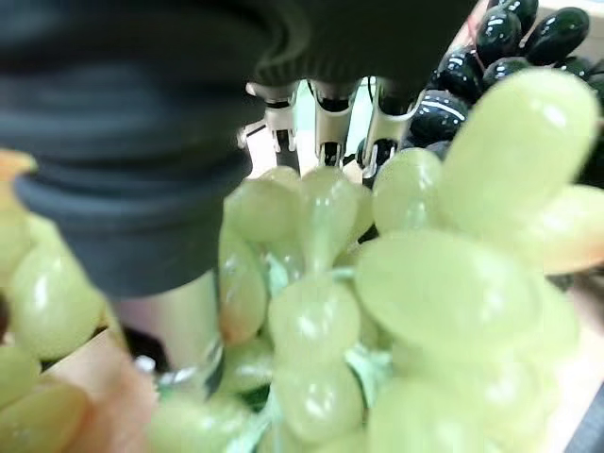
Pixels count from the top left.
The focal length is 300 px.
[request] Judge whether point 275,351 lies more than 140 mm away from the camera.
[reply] no
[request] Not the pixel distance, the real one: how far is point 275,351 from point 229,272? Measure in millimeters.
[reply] 25 mm
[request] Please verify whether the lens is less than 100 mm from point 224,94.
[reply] yes
